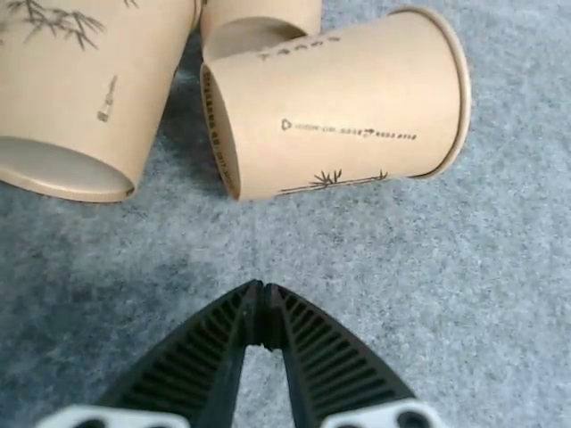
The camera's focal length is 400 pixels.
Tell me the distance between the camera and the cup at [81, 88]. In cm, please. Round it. roughly 13 cm
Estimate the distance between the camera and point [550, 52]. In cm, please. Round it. roughly 28 cm
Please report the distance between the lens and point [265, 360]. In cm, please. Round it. roughly 16 cm
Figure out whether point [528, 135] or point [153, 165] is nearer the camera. point [153, 165]
